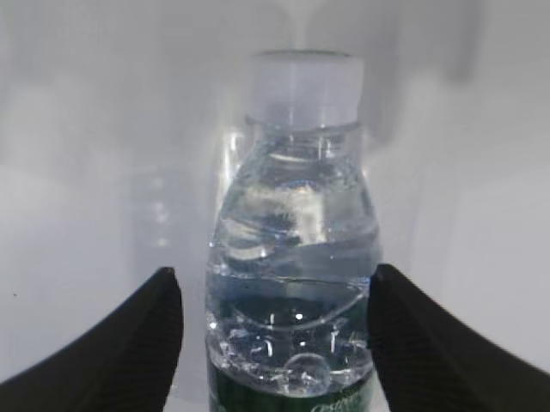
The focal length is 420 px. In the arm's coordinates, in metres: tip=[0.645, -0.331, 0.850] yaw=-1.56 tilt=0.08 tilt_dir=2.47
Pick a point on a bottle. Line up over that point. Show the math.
Bottle: pixel (290, 349)
Where the gripper would land: (276, 196)
Offset right in the image ≈ 0.006 m
Offset up in the image ≈ -0.020 m
Image right, in the arm's axes = (cos(yaw), sin(yaw)) = (cos(-1.56), sin(-1.56)) = (0.011, -1.000)
Image up, in the arm's axes = (-sin(yaw), cos(yaw)) = (1.000, 0.011)
Move = offset right × image right + offset up × image up = 0.006 × (0.011, -1.000) + (-0.020) × (1.000, 0.011) = (-0.020, -0.006) m
Target = tip + move = (0.645, -0.331) + (-0.020, -0.006) = (0.625, -0.337) m
Length of the move = √((-0.020)² + (-0.006)²) = 0.021 m
Lined up to begin with (within 0.02 m)? 0.021 ≥ 0.02, so no
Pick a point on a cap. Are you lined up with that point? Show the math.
Cap: pixel (304, 90)
Where the gripper would land: (276, 196)
Offset right in the image ≈ 0.008 m
Offset up in the image ≈ 0.042 m
Image right, in the arm's axes = (cos(yaw), sin(yaw)) = (cos(-1.56), sin(-1.56)) = (0.011, -1.000)
Image up, in the arm's axes = (-sin(yaw), cos(yaw)) = (1.000, 0.011)
Move = offset right × image right + offset up × image up = 0.008 × (0.011, -1.000) + 0.042 × (1.000, 0.011) = (0.042, -0.008) m
Target = tip + move = (0.645, -0.331) + (0.042, -0.008) = (0.687, -0.339) m
Length of the move = √(0.042² + (-0.008)²) = 0.043 m
Lined up (within 0.02 m)? 0.043 ≥ 0.02, so no
